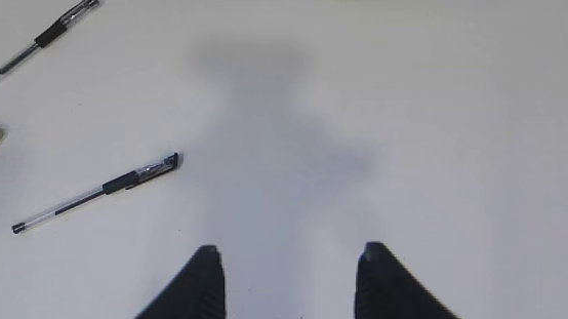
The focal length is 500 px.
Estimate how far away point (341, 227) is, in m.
0.41
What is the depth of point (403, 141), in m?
0.42
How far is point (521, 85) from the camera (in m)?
0.43
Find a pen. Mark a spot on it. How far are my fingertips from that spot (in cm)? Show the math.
Where the fingertips would meet: pixel (285, 258), depth ≈ 12.1 cm
Pen: pixel (139, 176), depth ≈ 43.0 cm
Ahead = object depth - fingertip depth = 43.0 - 12.1 = 30.9 cm
Right of the fingertips ≈ -12.7 cm
Down from the fingertips ≈ -0.5 cm
Straight-line distance = sqrt(ahead^2 + right^2 + down^2) = sqrt(30.9^2 + (-12.7)^2 + (-0.5)^2) = 33.4 cm
